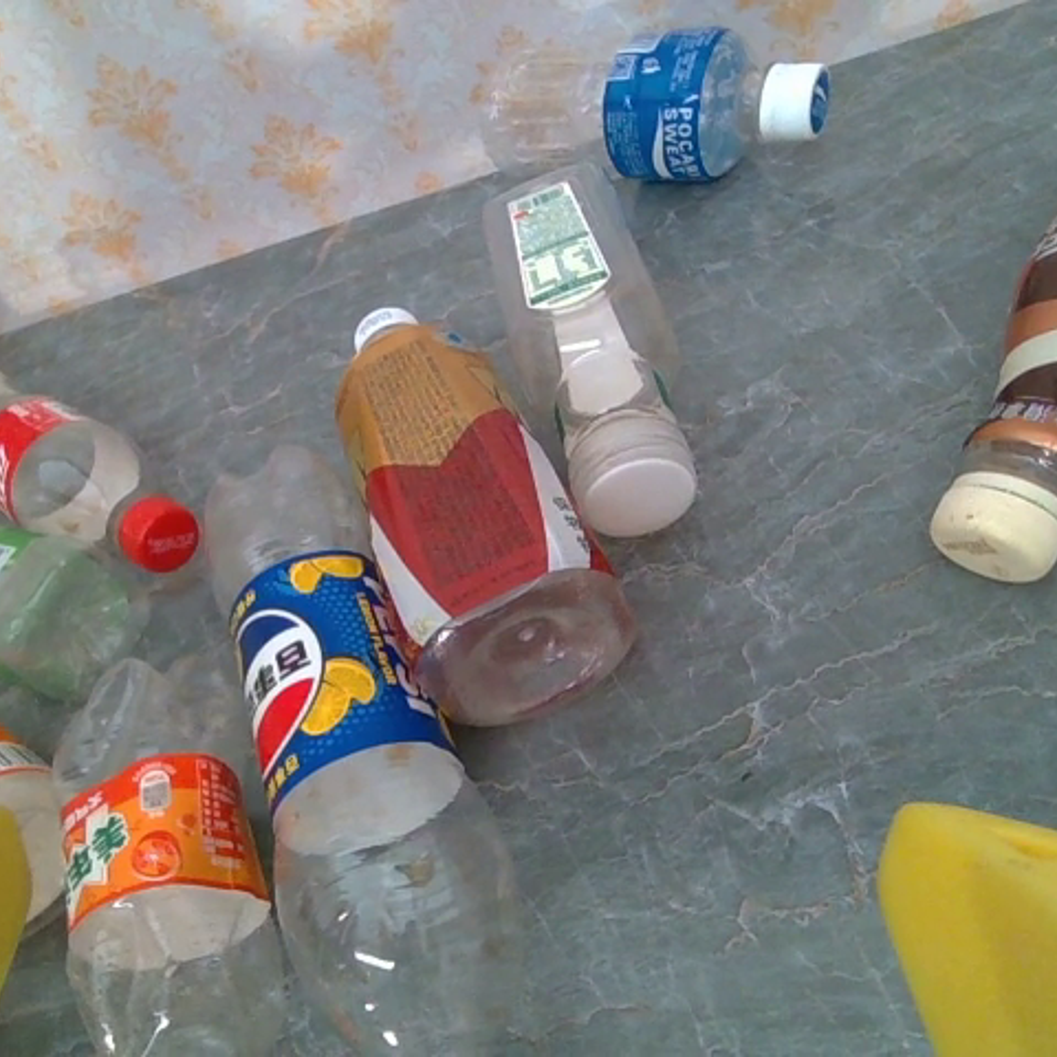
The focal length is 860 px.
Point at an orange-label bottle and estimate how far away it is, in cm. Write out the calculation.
Location: (164, 824)
Edges: (64, 850), (244, 821)
Apparent span = sqrt((244 - 64)^2 + (850 - 821)^2) = 182 px
Real span ≈ 5.2 cm
Distance from the camera = focal length * real span / apparent span = 860 * 5.2 / 182 = 24.6 cm
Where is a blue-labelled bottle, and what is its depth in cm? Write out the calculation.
Location: (677, 104)
Edges: (489, 104), (829, 104)
Apparent span = 829 - 489 = 340 px
Real span ≈ 16.0 cm
Distance from the camera = focal length * real span / apparent span = 860 * 16.0 / 340 = 40.5 cm
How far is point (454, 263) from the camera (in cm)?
45.0
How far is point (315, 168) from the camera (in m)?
0.514
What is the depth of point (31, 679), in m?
0.341
